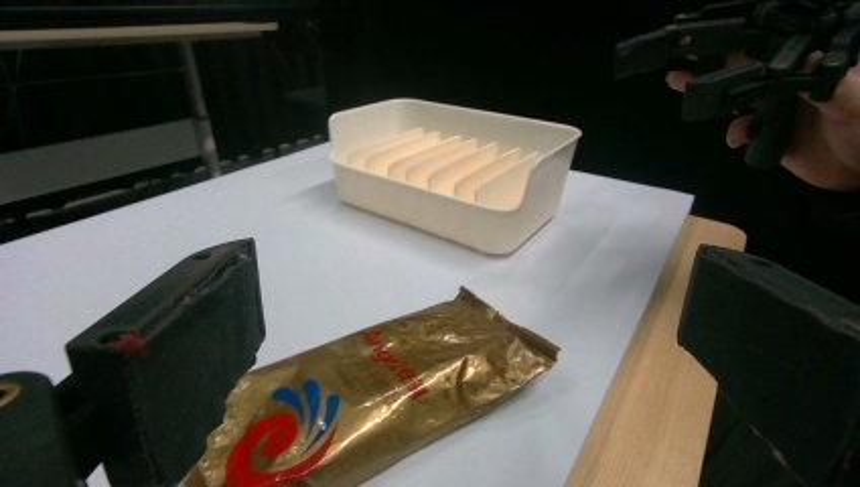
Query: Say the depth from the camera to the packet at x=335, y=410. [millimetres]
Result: 210 mm
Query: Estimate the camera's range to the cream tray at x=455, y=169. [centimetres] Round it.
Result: 41 cm
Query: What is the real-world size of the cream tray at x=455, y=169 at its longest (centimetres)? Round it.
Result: 24 cm
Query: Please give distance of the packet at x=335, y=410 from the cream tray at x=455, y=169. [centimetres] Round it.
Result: 26 cm
